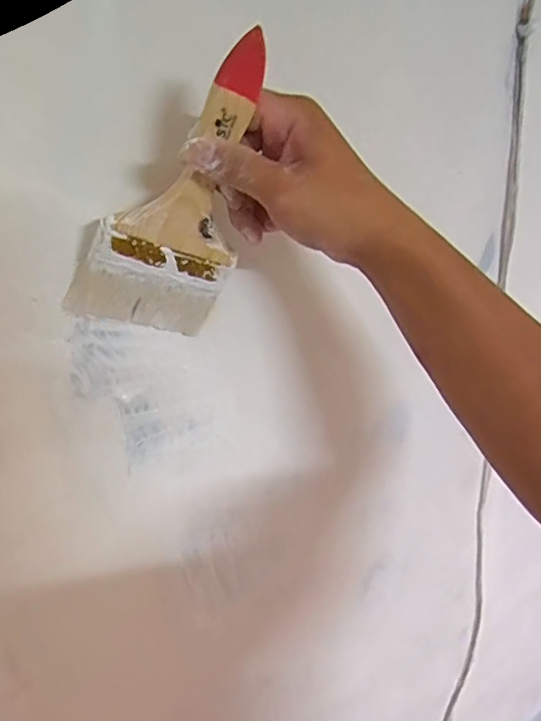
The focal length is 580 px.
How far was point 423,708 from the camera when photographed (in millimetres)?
856

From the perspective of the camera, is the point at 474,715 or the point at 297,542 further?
the point at 474,715

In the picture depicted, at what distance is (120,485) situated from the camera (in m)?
0.447

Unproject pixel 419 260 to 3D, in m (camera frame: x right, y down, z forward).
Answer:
(0.087, -0.059, 0.338)

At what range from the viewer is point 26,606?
1.470 ft

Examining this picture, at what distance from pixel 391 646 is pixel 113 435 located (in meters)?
0.533

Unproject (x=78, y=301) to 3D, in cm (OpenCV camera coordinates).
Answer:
(-12.8, -3.9, 38.3)

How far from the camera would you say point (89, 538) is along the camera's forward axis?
449 millimetres

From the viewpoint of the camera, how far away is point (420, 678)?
0.829 meters

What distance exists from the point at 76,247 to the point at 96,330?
60mm

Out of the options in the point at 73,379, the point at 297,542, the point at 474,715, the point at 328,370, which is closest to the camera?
the point at 73,379

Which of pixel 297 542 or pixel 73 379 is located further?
pixel 297 542

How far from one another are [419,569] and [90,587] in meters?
0.407

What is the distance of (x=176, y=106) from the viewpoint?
0.367 meters

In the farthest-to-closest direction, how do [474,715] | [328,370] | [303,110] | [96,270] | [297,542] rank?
[474,715], [297,542], [328,370], [96,270], [303,110]

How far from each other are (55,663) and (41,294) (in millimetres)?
315

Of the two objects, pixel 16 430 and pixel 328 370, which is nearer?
pixel 16 430

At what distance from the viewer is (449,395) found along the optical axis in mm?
370

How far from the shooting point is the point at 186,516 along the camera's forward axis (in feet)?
1.615

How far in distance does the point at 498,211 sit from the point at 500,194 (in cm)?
1.6

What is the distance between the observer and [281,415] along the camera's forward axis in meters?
0.507

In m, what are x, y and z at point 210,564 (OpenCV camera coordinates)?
(-0.055, 0.187, 0.529)

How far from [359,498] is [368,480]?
21 millimetres
